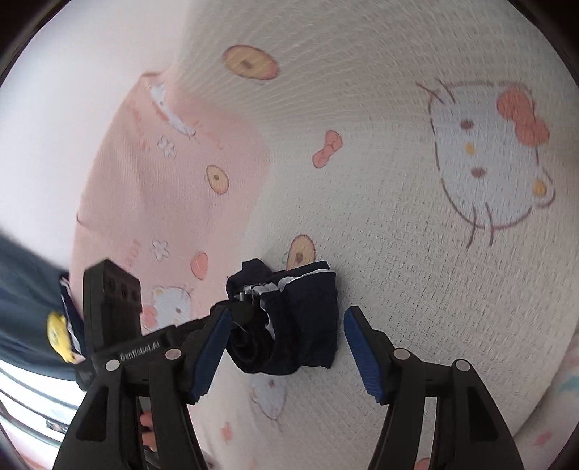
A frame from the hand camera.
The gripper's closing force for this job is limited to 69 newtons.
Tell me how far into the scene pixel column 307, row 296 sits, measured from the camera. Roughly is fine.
177 millimetres
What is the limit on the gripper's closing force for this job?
The closing force is limited to 69 newtons.
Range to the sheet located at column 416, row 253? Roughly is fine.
153 millimetres
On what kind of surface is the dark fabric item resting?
It is resting on pale fabric printed with cartoon characters.
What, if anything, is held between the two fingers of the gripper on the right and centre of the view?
Nothing appears to be held.
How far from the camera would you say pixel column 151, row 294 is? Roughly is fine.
507 millimetres
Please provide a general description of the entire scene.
A black two-fingered gripper is positioned above pale bedding printed with cartoon cat faces, bows and other small motifs. A dark, crumpled fabric item with light stripes lies on the bedding near the gripper. Pink fabric with a similar print is visible to the left.
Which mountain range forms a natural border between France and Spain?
The Pyrenees form a natural border between France and Spain.
